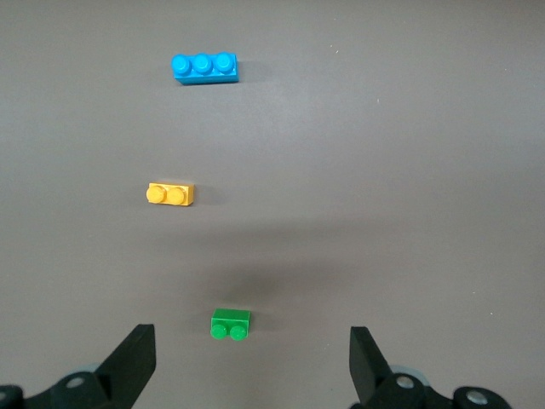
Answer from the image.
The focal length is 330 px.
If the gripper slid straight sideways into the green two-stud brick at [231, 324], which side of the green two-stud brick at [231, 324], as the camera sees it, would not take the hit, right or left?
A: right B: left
B: left

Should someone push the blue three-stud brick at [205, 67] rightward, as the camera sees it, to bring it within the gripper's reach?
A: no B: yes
B: yes

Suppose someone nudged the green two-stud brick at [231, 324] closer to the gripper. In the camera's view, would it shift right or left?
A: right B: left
A: right

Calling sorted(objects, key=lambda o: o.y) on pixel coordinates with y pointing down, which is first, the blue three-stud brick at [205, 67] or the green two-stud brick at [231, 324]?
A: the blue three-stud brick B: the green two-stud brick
A: the blue three-stud brick

